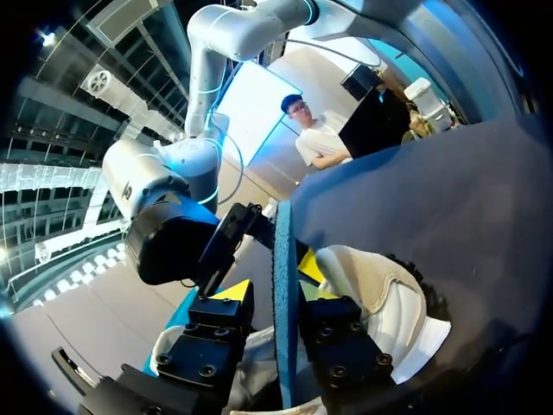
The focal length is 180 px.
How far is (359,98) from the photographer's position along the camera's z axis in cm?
194.2

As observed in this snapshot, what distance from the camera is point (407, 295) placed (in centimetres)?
7.2

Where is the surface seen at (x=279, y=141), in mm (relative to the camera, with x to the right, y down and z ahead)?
(50, -804, 1987)

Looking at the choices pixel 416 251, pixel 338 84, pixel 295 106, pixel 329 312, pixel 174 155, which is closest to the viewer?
pixel 329 312

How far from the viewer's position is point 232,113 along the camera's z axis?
1.665 meters

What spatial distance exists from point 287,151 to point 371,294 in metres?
2.075

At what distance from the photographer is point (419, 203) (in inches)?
7.45

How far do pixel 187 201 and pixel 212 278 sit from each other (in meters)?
0.082

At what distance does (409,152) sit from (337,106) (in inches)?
87.30

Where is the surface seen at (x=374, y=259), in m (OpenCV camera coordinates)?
(0.055, 0.027, 0.088)

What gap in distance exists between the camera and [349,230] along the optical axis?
12.19 inches

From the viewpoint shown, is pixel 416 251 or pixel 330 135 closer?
pixel 416 251

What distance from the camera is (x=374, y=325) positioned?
0.066 meters

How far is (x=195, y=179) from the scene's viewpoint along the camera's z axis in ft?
0.931

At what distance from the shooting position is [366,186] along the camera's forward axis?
35.2cm

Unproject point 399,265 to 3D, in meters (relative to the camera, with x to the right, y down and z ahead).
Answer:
(0.074, 0.032, 0.087)

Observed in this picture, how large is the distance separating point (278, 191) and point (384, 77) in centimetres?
212.9

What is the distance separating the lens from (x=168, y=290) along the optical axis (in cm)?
201.2

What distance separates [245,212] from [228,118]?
55.2 cm

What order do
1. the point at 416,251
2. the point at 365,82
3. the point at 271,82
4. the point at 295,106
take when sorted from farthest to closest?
the point at 365,82
the point at 271,82
the point at 295,106
the point at 416,251

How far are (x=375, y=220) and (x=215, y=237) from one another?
0.776ft

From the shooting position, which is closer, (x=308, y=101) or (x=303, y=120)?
(x=303, y=120)

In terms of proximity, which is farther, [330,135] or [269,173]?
[269,173]
